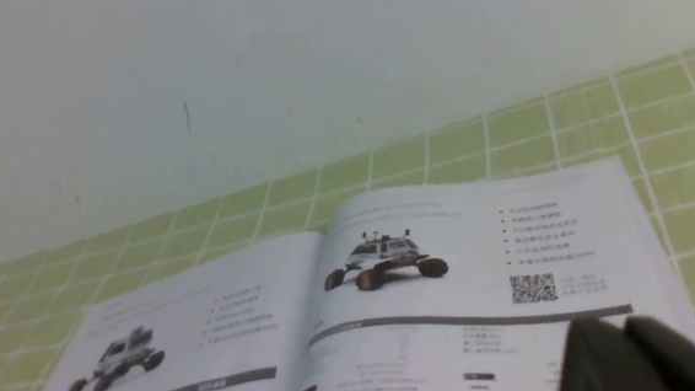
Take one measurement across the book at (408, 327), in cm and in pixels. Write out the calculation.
True size ~ 40.8 cm
Edge pixels: (52, 374), (684, 291)
Apparent size = sqrt((684 - 52)**2 + (374 - 291)**2) = 637 px
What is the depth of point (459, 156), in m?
0.549
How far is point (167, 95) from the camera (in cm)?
61.9
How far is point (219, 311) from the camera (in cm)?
50.3
